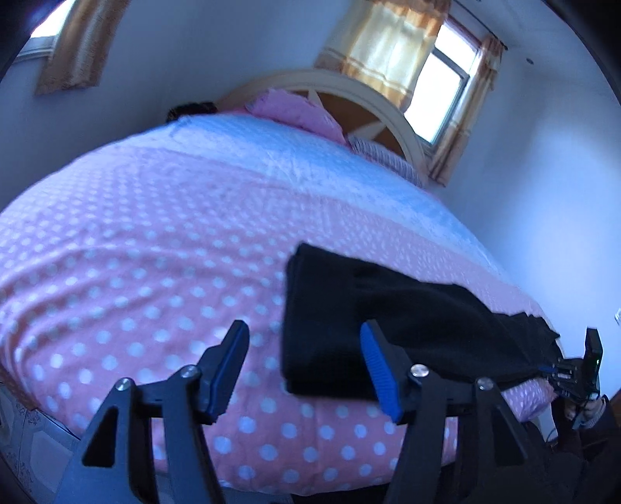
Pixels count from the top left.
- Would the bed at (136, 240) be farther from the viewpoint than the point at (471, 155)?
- no
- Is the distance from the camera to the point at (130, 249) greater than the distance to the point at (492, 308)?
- no
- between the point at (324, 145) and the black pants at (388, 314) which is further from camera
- the point at (324, 145)
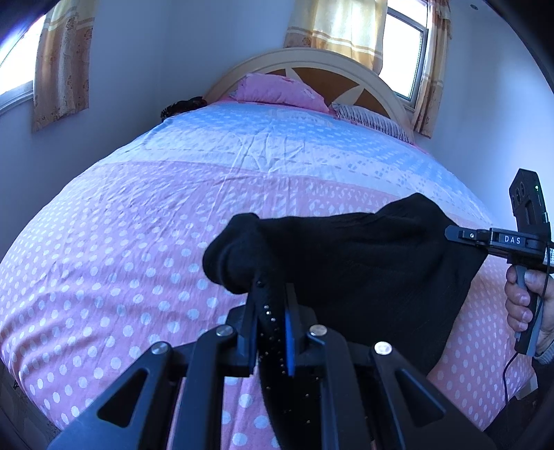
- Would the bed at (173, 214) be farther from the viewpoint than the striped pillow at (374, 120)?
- no
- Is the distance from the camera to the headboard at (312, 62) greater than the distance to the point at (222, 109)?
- yes
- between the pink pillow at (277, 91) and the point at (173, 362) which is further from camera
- the pink pillow at (277, 91)
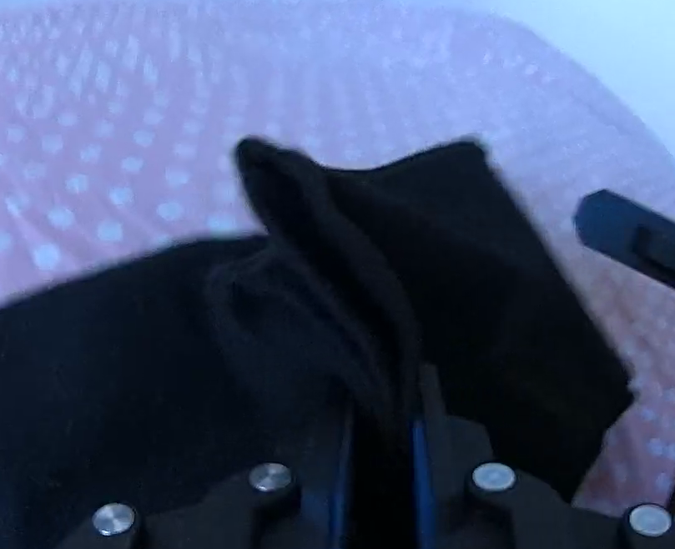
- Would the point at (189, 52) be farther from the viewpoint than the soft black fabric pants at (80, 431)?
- yes
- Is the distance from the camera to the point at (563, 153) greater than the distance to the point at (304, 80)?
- yes
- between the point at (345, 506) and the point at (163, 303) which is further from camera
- the point at (163, 303)
